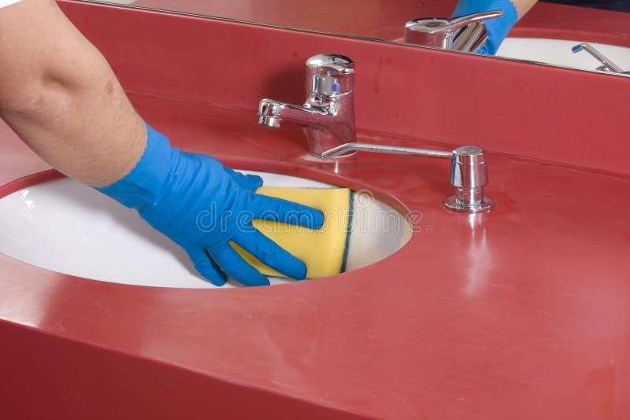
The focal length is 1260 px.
- viewer distance to the yellow sponge: 4.2 feet.
- the glove cuff seen at (145, 174) camera distance: 4.0 feet.
- direct distance point (245, 321)–the yellow sponge seen at (309, 240): 0.8 feet.
- the blue rubber glove seen at (210, 211) camera depth: 4.1 feet.
- point (452, 60) depth value: 4.3 feet.
- depth reading for point (562, 164): 4.3 feet.
- camera range to point (262, 293): 3.5 feet.
